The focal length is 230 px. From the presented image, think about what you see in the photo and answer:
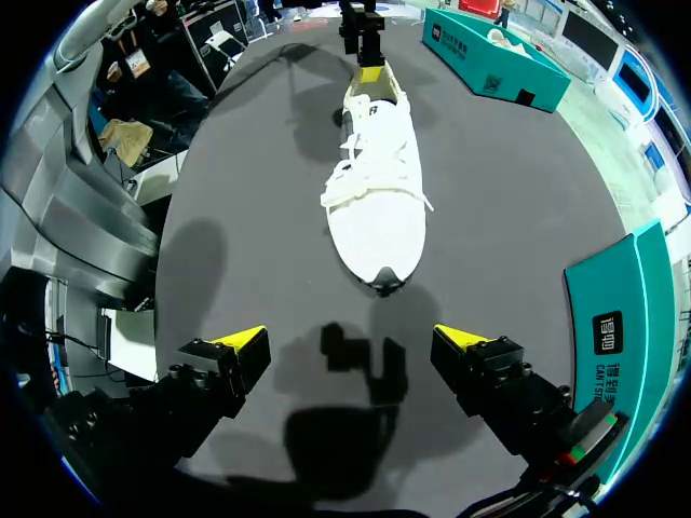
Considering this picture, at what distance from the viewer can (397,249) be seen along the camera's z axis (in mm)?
196

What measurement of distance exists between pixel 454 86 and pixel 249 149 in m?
0.443

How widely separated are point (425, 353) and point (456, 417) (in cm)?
9.2

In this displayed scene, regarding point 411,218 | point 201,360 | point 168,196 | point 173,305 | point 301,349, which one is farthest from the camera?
point 168,196

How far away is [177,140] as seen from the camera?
1.053 metres

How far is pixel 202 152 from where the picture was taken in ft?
1.128

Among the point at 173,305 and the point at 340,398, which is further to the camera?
the point at 173,305

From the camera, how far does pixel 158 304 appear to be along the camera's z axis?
246mm

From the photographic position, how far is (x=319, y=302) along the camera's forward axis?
0.241m

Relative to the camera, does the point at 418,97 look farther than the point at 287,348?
Yes

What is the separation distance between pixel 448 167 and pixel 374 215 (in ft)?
0.569

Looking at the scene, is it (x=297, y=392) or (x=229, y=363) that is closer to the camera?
(x=229, y=363)

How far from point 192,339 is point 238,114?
42.2cm

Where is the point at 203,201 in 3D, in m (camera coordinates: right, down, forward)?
(-0.230, -0.074, 0.301)

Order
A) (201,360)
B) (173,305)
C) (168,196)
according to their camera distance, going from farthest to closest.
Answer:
1. (168,196)
2. (173,305)
3. (201,360)

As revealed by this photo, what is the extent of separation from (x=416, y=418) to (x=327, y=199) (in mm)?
251

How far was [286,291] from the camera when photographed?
0.809 ft

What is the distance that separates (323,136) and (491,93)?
40.0 centimetres

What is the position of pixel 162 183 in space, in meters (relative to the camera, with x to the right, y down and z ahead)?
(-0.711, -0.244, 0.625)

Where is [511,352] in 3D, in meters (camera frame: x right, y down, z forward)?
(0.059, 0.038, 0.062)

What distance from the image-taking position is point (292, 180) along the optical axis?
29.9cm

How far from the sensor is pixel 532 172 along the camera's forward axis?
288 mm

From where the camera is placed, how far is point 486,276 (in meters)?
0.238
